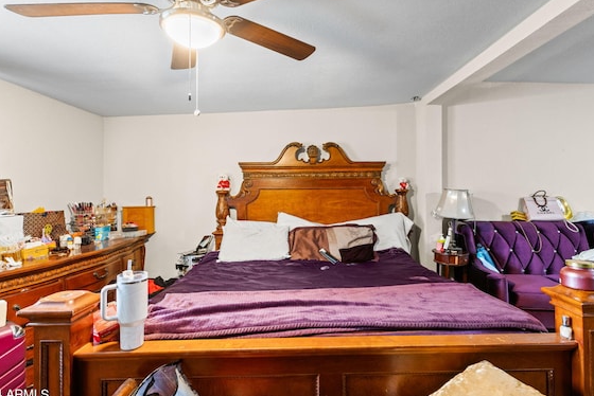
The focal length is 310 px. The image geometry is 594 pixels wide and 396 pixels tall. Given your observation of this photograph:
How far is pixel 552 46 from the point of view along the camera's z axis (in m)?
2.13

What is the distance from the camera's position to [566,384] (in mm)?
1166

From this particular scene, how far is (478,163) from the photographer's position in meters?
3.15

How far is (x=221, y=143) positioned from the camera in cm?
362

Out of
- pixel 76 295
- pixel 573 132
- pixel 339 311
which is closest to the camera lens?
pixel 76 295

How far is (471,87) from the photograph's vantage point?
3089 mm

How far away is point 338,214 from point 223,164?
4.78 ft

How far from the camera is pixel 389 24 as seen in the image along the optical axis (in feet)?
5.61

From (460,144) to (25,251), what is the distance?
3.94m

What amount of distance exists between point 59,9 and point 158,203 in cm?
272

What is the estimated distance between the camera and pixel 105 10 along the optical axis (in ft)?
4.05

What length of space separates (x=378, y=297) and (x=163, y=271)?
294cm

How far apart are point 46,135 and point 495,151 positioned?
4485mm

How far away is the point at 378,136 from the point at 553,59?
1624 millimetres

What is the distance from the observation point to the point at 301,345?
1163 mm

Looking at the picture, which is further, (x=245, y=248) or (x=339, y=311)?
(x=245, y=248)

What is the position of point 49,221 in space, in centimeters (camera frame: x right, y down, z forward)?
(-230, 22, 301)

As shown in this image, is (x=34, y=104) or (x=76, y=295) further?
(x=34, y=104)

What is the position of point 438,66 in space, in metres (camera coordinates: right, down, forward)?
(1.10, -1.03, 2.31)

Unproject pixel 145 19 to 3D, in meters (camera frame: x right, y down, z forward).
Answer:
(-0.83, -0.99, 1.71)

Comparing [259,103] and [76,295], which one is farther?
[259,103]

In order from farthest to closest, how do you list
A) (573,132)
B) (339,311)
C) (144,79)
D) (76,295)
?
(573,132)
(144,79)
(339,311)
(76,295)

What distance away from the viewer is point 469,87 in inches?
121
